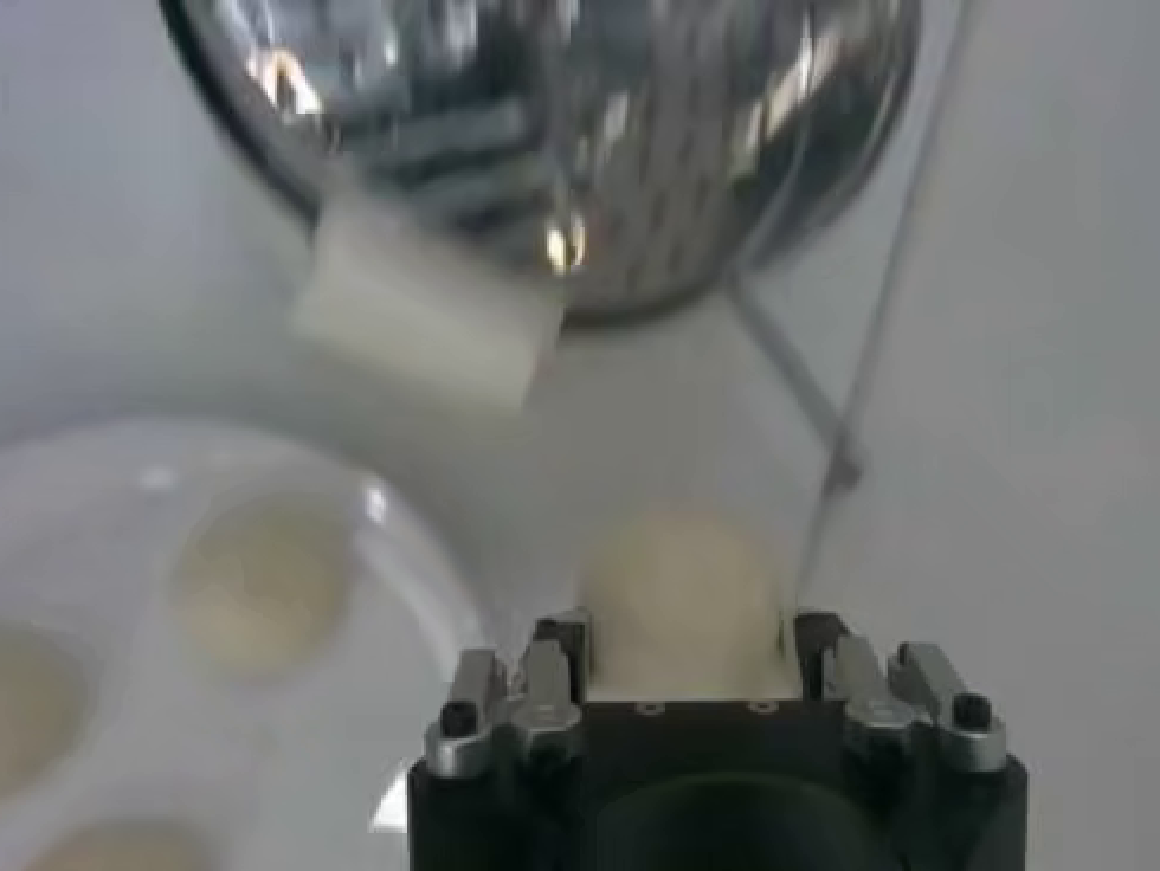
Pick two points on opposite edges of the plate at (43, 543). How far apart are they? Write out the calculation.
Actual span ~ 19.9 cm
Opposite edges: (188, 422), (188, 820)
Span in pixels = 820 - 422 = 398 px
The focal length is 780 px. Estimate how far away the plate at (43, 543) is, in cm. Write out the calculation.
Depth = focal length * actual span / span in pixels = 780 * 19.9 / 398 = 39.0 cm
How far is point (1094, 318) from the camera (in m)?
0.632
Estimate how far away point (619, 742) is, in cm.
15.2
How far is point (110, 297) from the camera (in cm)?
38.6
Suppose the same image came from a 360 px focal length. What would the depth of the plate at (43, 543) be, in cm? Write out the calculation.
Depth = focal length * actual span / span in pixels = 360 * 19.9 / 398 = 18.0 cm
